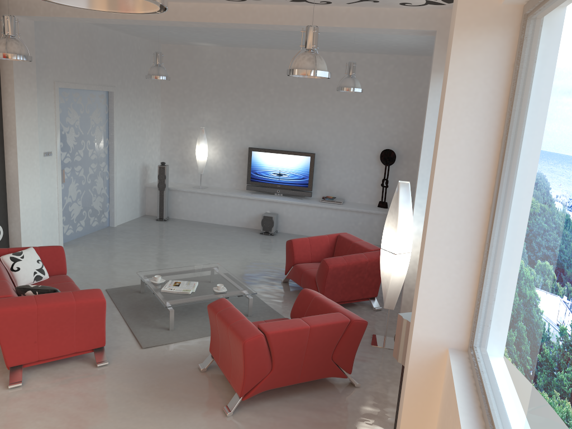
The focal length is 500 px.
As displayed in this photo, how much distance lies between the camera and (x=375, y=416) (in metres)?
4.09

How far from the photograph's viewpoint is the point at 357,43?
26.1 ft

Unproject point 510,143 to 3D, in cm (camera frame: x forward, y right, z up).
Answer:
(240, 109, 35)

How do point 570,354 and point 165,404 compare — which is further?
point 165,404

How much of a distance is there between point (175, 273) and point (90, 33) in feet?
14.4

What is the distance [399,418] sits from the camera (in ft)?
10.2

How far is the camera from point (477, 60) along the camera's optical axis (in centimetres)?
245

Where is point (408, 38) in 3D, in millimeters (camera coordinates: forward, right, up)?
(7094, 1748, 2516)

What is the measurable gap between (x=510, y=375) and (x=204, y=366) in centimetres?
326

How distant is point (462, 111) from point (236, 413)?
9.54 ft

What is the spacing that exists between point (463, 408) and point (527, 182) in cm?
103

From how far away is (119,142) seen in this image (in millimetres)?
9156

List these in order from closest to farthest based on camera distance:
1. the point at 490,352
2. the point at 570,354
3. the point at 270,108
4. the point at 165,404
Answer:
the point at 570,354 → the point at 490,352 → the point at 165,404 → the point at 270,108

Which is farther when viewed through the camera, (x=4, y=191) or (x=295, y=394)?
(x=4, y=191)

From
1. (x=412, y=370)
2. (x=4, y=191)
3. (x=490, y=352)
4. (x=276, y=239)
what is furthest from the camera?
(x=276, y=239)

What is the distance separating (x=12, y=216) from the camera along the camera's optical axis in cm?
672

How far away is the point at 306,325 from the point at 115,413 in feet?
5.43

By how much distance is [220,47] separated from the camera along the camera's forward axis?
392 inches

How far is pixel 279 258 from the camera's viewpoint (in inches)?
318

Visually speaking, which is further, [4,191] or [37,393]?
[4,191]

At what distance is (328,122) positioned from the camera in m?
9.73

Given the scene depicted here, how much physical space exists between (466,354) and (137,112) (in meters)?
8.39

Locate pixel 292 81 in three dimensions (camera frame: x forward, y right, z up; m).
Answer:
(9.74, 0.13, 2.61)
